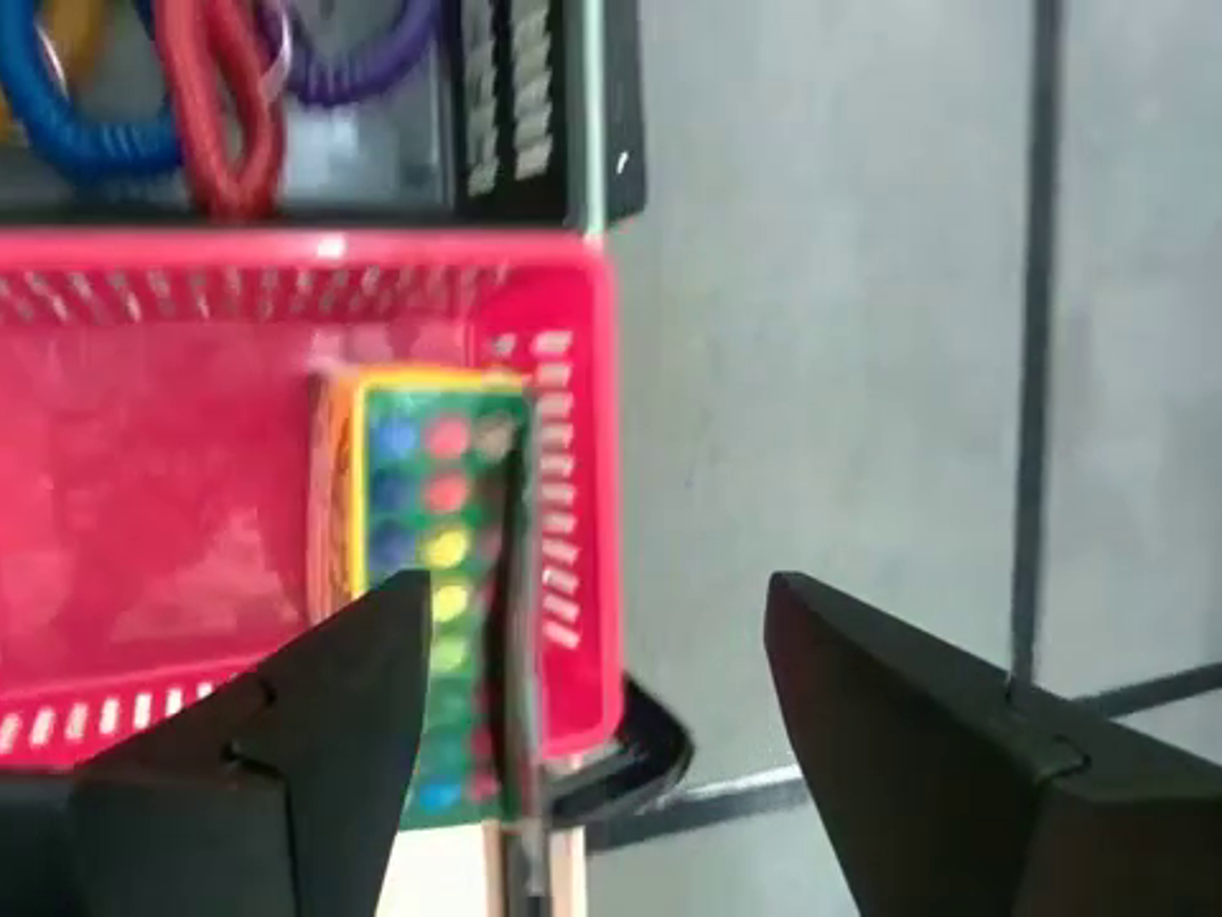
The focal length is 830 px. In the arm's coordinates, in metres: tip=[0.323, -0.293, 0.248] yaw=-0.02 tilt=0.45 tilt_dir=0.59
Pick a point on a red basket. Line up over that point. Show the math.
Red basket: pixel (21, 398)
Spot straight below the gripper: (550, 574)
Offset right in the picture ≈ -0.088 m
Offset up in the picture ≈ 0.024 m
Picture right, in the arm's axes = (cos(yaw), sin(yaw)) = (cos(-0.02), sin(-0.02)) = (1.000, -0.020)
Picture up, in the arm's axes = (-sin(yaw), cos(yaw)) = (0.020, 1.000)
Move = offset right × picture right + offset up × picture up = -0.088 × (1.000, -0.020) + 0.024 × (0.020, 1.000) = (-0.088, 0.026) m
Goal = tip + move = (0.323, -0.293) + (-0.088, 0.026) = (0.235, -0.267) m
Length of the move = √((-0.088)² + 0.026²) = 0.092 m
Lined up before the move (within 0.02 m)? 0.092 ≥ 0.02, so no
